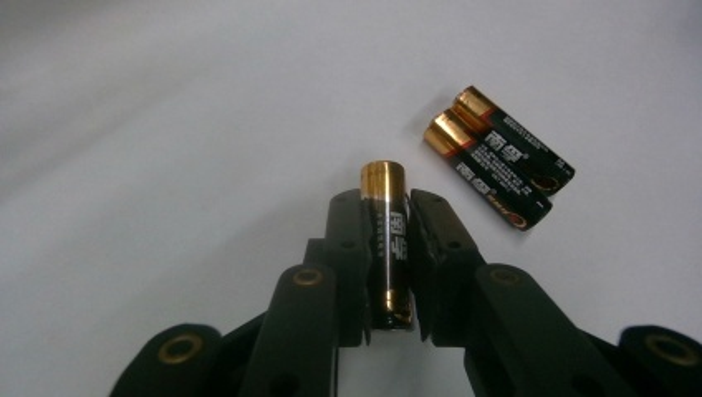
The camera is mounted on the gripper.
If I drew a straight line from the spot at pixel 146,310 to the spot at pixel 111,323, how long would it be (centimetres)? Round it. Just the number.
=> 1
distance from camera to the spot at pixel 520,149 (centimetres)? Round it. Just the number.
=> 13
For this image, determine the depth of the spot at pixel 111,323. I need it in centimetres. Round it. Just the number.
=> 10
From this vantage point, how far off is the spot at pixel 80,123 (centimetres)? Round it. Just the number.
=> 11
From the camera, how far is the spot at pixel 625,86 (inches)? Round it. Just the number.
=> 7
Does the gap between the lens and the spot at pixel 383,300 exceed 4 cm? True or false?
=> true
